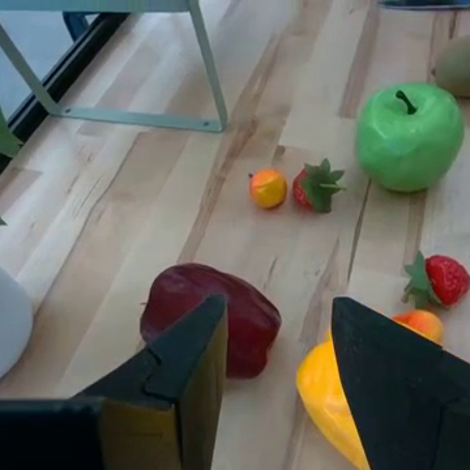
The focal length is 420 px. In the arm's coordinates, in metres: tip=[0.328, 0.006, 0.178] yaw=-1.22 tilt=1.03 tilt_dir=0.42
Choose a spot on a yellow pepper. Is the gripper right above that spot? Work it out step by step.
Yellow pepper: pixel (317, 376)
Where the gripper would land: (295, 457)
Offset right in the picture ≈ 0.014 m
Offset up in the picture ≈ 0.025 m
Picture right, in the arm's axes = (cos(yaw), sin(yaw)) = (cos(-1.22), sin(-1.22)) = (0.344, -0.939)
Picture up, in the arm's axes = (-sin(yaw), cos(yaw)) = (0.939, 0.344)
Move = offset right × picture right + offset up × picture up = 0.014 × (0.344, -0.939) + 0.025 × (0.939, 0.344) = (0.028, -0.005) m
New position = tip + move = (0.328, 0.006) + (0.028, -0.005) = (0.356, 0.001) m
Length of the move = √(0.028² + (-0.005)²) = 0.028 m
Lined up (within 0.02 m)? 0.028 ≥ 0.02, so no
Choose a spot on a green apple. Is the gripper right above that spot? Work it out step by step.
Green apple: pixel (410, 123)
Where the gripper would land: (295, 457)
Offset right in the picture ≈ 0.095 m
Offset up in the picture ≈ 0.187 m
Picture right, in the arm's axes = (cos(yaw), sin(yaw)) = (cos(-1.22), sin(-1.22)) = (0.344, -0.939)
Picture up, in the arm's axes = (-sin(yaw), cos(yaw)) = (0.939, 0.344)
Move = offset right × picture right + offset up × picture up = 0.095 × (0.344, -0.939) + 0.187 × (0.939, 0.344) = (0.208, -0.025) m
New position = tip + move = (0.328, 0.006) + (0.208, -0.025) = (0.536, -0.019) m
Length of the move = √(0.208² + (-0.025)²) = 0.209 m
Lined up (within 0.02 m)? 0.209 ≥ 0.02, so no
